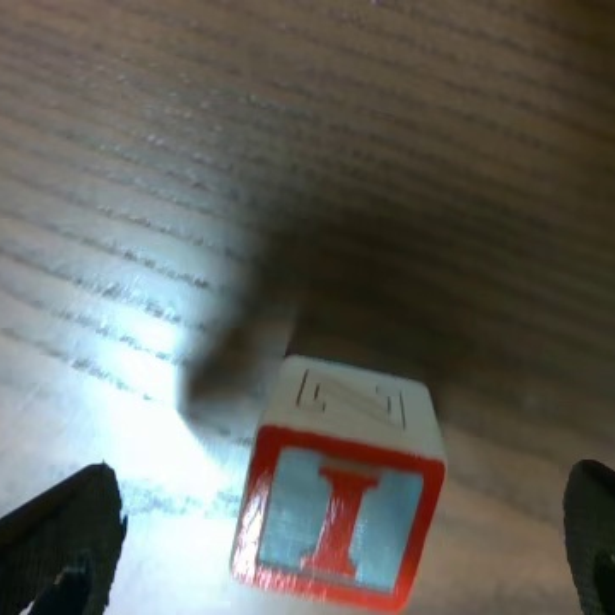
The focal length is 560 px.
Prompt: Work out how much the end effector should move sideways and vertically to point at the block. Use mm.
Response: 2 mm right; 15 mm up

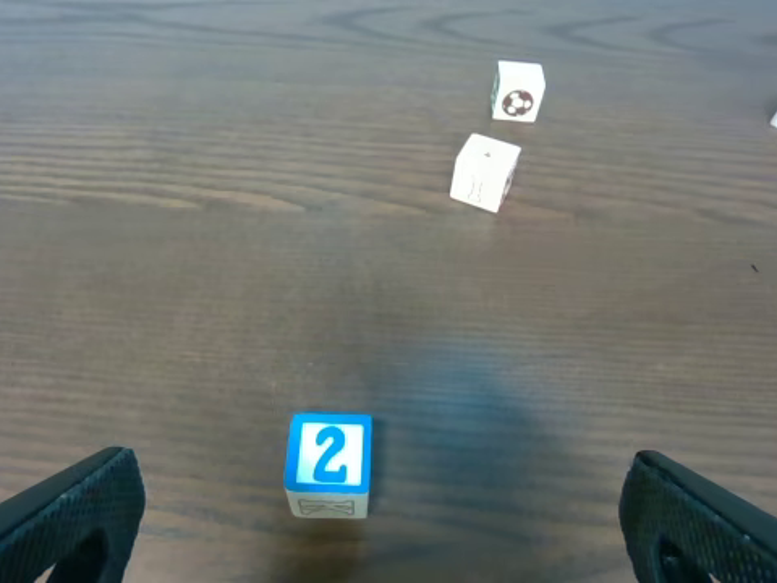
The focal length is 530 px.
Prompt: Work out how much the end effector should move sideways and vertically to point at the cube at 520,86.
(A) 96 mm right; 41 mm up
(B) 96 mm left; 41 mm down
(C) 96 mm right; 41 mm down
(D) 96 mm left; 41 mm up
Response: A

